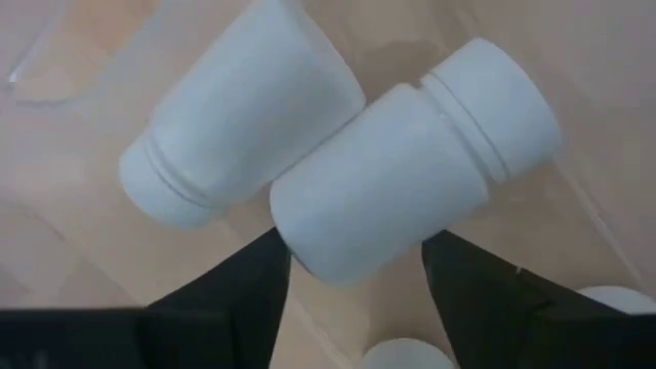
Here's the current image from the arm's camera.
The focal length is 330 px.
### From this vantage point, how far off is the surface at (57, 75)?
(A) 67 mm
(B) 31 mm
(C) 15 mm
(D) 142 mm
D

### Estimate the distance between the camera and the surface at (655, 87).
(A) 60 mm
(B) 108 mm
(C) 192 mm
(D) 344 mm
B

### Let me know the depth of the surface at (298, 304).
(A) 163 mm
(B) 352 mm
A

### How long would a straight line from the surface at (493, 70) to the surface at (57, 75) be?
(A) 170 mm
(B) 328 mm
A

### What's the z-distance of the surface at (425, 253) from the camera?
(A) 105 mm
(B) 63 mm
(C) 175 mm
A

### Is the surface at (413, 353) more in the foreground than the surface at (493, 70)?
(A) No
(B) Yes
A

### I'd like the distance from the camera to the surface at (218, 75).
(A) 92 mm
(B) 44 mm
A

